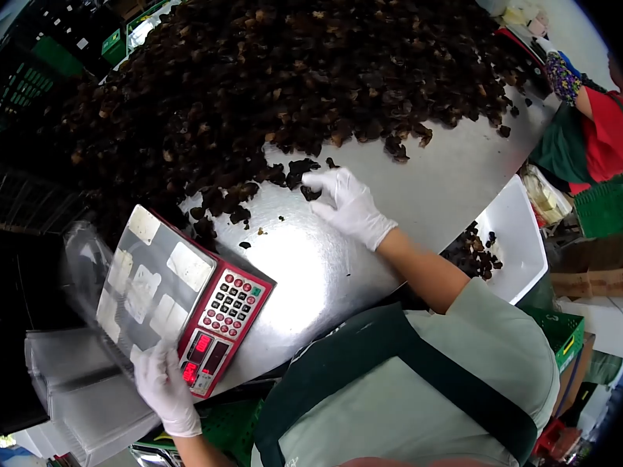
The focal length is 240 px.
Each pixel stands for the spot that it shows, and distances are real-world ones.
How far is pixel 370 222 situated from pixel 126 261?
442 mm

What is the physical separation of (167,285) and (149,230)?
0.354 feet

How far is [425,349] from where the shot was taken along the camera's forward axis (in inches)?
8.04

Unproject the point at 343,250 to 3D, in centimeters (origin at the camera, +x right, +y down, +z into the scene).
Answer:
(5.8, 3.1, 44.1)

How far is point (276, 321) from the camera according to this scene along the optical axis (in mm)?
433

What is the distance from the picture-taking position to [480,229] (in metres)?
0.85

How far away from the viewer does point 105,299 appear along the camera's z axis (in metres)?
0.34

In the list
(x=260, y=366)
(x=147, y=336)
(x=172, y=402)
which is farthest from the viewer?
(x=260, y=366)

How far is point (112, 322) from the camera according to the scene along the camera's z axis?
1.089 feet

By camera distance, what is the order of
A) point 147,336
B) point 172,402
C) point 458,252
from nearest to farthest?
point 172,402
point 147,336
point 458,252

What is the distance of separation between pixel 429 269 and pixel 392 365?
191 millimetres

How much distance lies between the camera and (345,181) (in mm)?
362

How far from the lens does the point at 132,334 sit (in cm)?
33.1

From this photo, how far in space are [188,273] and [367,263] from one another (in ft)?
1.04

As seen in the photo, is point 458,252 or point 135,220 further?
point 458,252

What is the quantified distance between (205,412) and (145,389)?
1.170 feet

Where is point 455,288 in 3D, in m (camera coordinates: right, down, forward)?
(0.243, 0.090, 0.340)

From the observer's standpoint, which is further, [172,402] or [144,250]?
[144,250]

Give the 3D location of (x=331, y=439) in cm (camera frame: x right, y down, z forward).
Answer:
(2.4, 19.5, 16.4)

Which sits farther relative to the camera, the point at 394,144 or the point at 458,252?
the point at 458,252

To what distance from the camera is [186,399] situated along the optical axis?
0.790 ft

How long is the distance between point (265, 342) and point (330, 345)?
19.3cm

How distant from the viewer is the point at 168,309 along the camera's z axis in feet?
1.09
